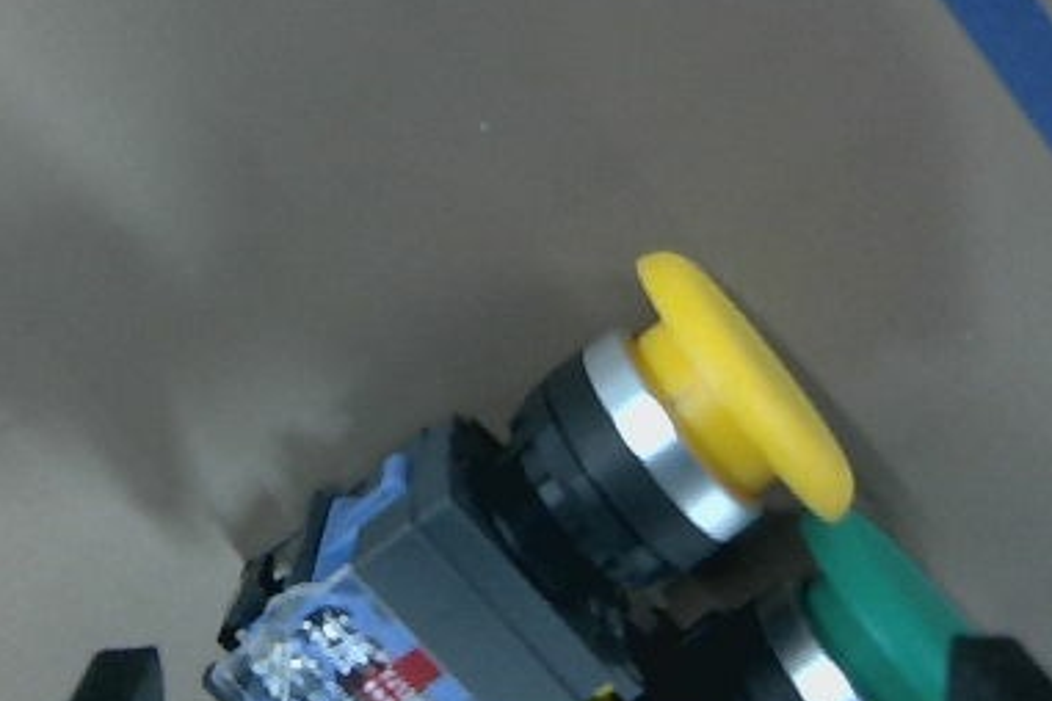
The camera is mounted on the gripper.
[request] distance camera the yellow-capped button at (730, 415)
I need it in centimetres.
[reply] 15.5 cm
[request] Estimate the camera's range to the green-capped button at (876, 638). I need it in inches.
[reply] 6.3 in
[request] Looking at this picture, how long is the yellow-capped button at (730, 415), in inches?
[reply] 1.5 in
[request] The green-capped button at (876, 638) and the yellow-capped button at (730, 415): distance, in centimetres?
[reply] 3.5 cm
